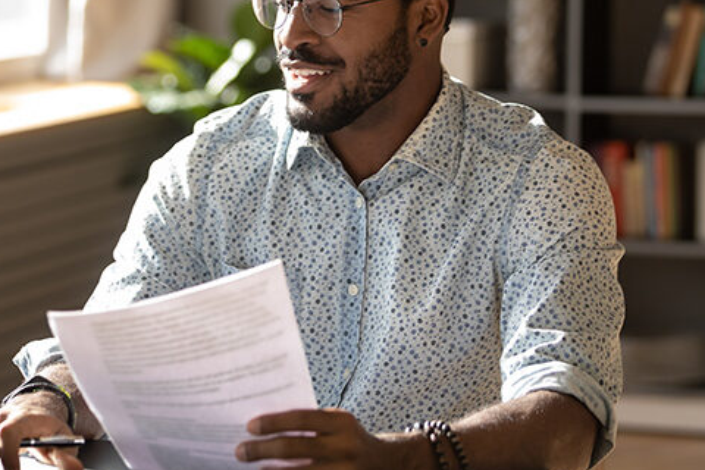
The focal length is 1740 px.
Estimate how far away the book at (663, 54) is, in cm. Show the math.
Edges: (674, 3), (651, 95)
Actual size ≈ 23.7 cm
Size in pixels = √((674 - 651)² + (95 - 3)²) = 95 px
Distance from the camera = focal length × actual size / size in pixels = 1740 × 23.7 / 95 = 434.1 cm
